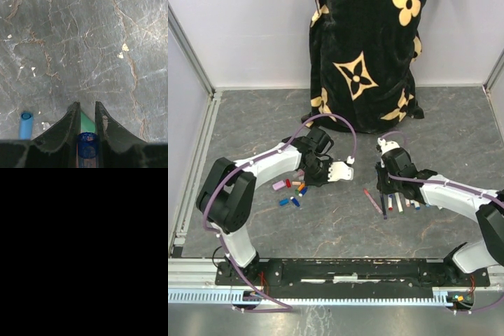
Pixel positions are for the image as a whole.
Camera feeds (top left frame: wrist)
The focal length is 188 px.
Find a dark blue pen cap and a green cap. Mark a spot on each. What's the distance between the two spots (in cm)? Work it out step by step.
Dark blue pen cap: at (87, 144), depth ≈ 10.3 cm
Green cap: at (87, 123), depth ≈ 18.0 cm
Gap across the image ≈ 0.5 cm
Depth gap = 18.0 - 10.3 = 7.7 cm
Distance = sqrt(gap across the image^2 + depth gap^2) = sqrt(0.5^2 + 7.7^2) = 7.7 cm
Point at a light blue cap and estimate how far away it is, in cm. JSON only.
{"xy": [25, 125], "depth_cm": 18.2}
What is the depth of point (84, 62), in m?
0.154
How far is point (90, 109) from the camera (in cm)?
17.7
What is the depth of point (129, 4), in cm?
13.0
